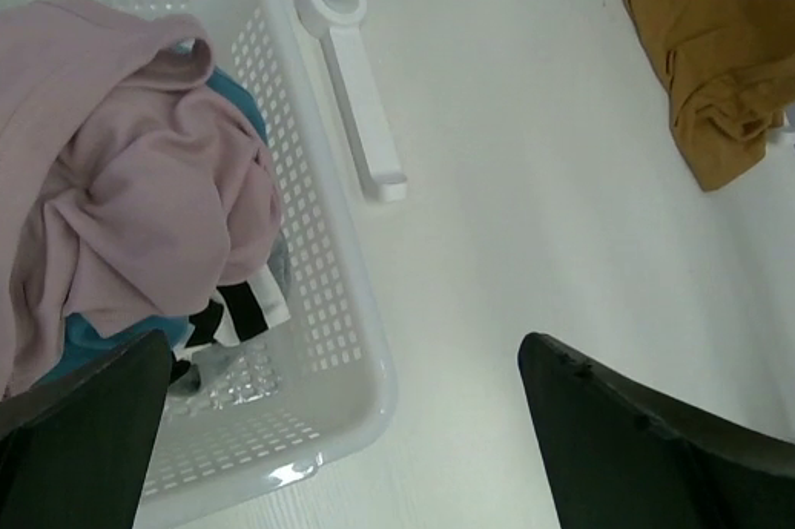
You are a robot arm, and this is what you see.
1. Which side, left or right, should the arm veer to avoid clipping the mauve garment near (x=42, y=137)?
right
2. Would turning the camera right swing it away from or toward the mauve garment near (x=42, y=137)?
away from
